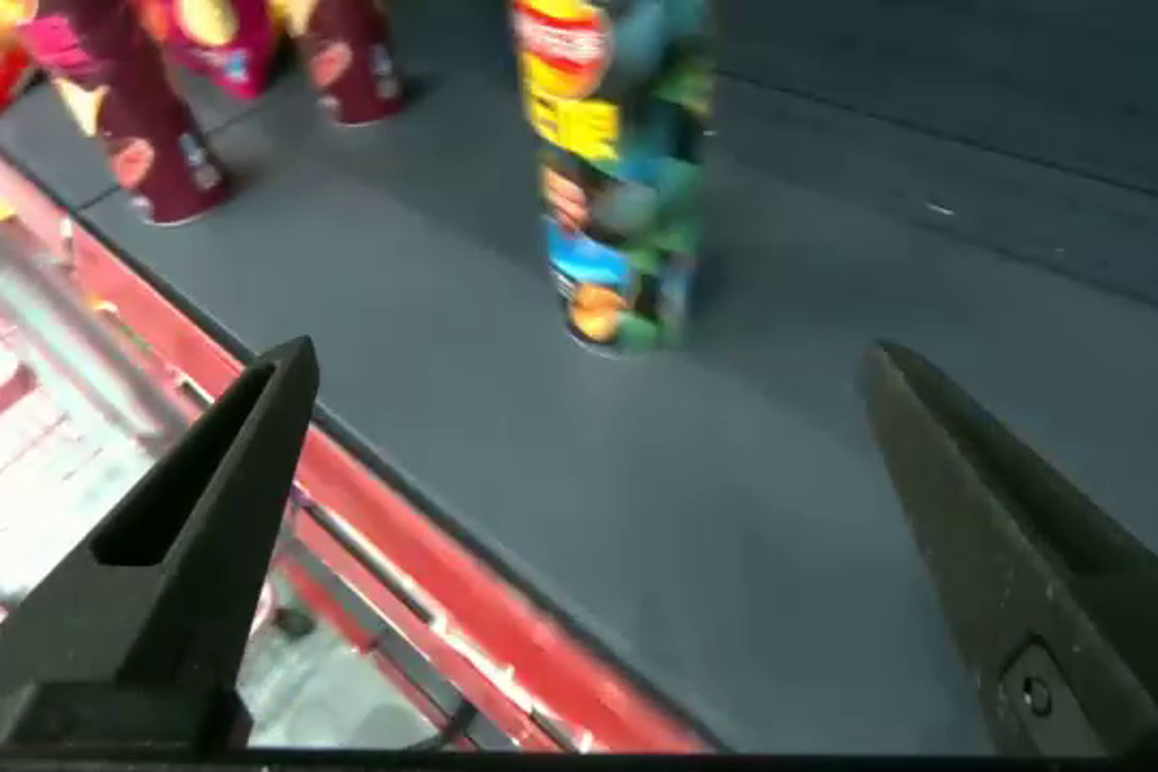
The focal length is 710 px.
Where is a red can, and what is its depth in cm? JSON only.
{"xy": [86, 39], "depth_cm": 37.7}
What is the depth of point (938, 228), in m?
0.385
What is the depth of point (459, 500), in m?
0.311
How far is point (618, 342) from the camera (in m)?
0.343
